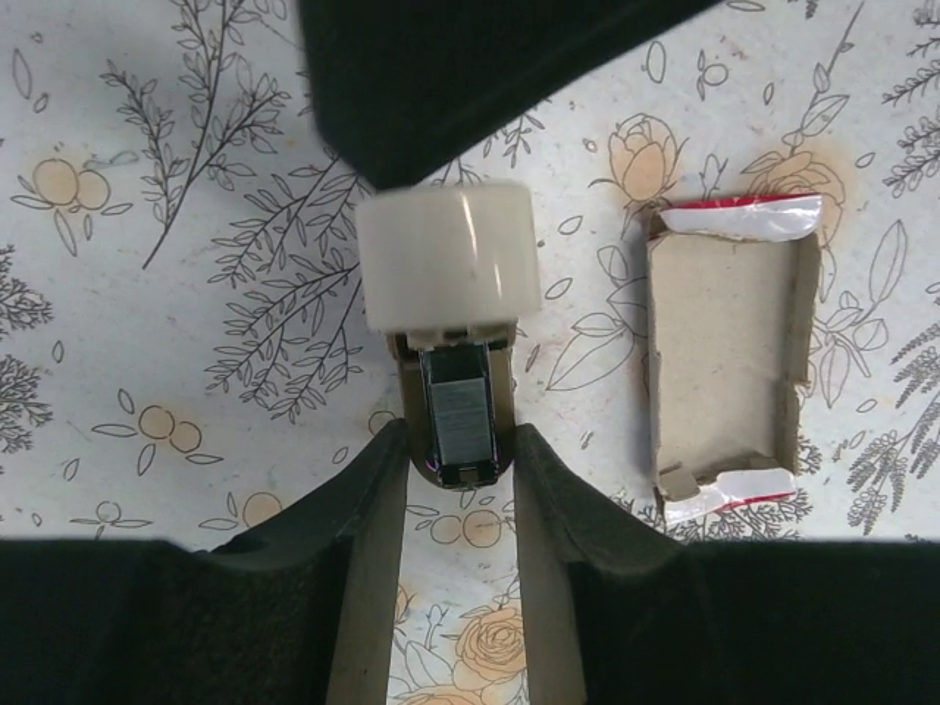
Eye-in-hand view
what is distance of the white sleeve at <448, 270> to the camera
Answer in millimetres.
Around 104 mm.
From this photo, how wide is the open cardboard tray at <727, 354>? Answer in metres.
Around 0.042 m.
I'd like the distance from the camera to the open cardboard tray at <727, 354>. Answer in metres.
Around 0.148 m.
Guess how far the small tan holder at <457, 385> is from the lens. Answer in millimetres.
Around 131 mm.
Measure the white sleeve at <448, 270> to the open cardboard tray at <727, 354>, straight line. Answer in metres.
Around 0.084 m.
